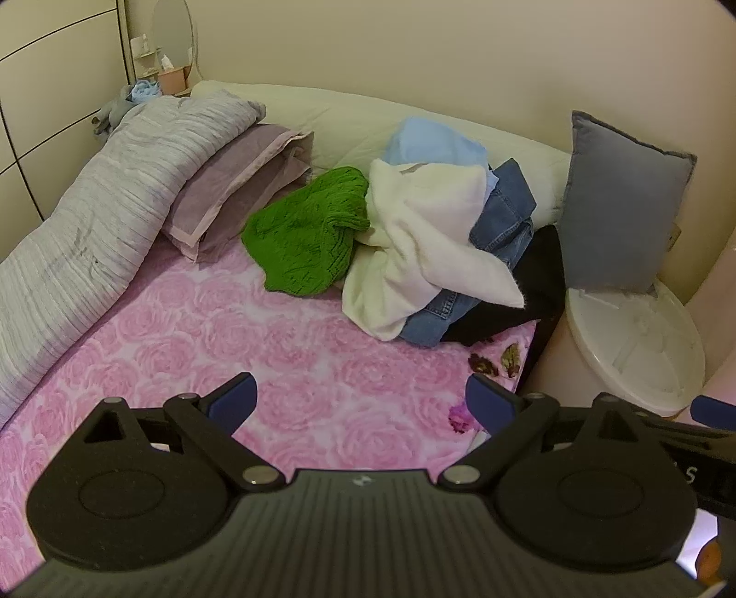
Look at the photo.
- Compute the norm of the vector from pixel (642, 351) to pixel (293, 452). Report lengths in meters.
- About 0.775 m.
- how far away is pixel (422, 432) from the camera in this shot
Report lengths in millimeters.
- About 497 mm.
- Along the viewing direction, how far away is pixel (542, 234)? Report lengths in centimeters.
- Approximately 69.2 cm.
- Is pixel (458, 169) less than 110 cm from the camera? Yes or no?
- Yes
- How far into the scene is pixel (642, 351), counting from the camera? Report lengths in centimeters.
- Depth: 59.5 cm.
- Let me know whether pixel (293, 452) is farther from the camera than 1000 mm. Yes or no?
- No
